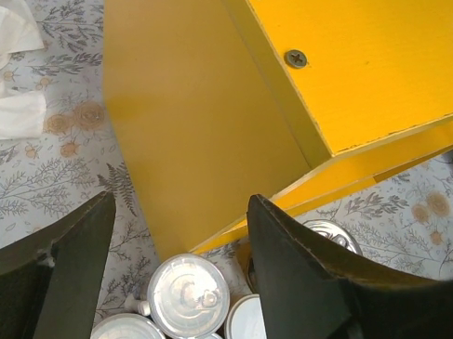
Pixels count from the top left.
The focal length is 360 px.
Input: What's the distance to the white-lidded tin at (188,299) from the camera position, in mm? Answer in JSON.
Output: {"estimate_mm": 286}
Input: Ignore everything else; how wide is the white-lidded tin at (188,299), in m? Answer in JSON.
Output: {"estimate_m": 0.066}
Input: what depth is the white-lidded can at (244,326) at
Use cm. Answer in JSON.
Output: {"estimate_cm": 35.0}
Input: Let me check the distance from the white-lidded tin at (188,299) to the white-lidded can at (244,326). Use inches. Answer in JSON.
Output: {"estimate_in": 3.9}
